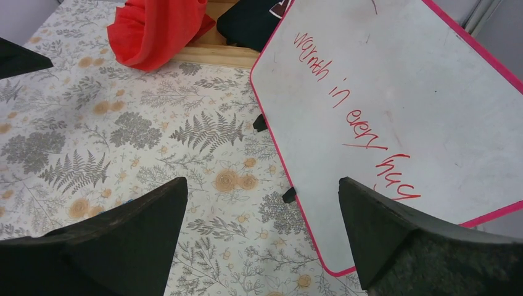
### how far till the fingertips are even with the whiteboard at (420, 135)
1: 3 inches 2: 7 inches 3: 2 inches 4: 4 inches
4

### For alignment with the whiteboard at (420, 135), what lateral step should the arm take?
1: right: 6 inches 2: left: 6 inches
1

